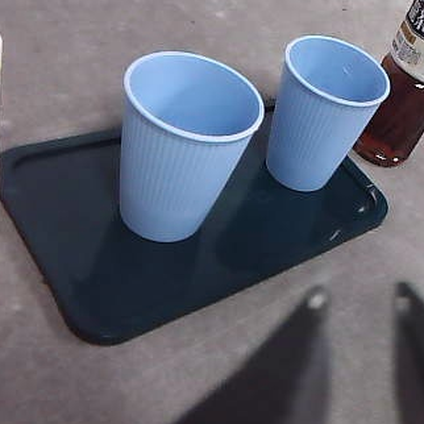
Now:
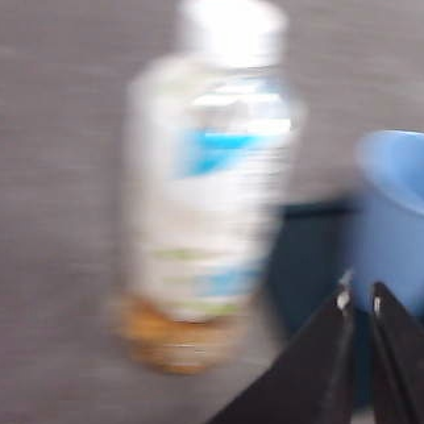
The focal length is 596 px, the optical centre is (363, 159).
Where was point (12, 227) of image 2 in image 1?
out of view
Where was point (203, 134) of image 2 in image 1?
out of view
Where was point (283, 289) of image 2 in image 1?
[53, 229]
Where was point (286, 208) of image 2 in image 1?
[53, 144]
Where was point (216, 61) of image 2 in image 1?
out of view
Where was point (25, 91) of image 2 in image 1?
out of view
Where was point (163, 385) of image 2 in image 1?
out of view
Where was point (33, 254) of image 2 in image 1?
out of view
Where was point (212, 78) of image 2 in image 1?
out of view
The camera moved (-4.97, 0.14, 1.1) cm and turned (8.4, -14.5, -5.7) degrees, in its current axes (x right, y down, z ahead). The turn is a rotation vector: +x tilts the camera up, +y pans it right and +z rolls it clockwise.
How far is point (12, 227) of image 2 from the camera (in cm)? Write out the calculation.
Same point in image 1: out of view, so can't triangulate
Depth ≈ 37.8 cm
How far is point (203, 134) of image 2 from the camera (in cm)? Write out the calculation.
Same point in image 1: out of view, so can't triangulate
Depth ≈ 22.0 cm
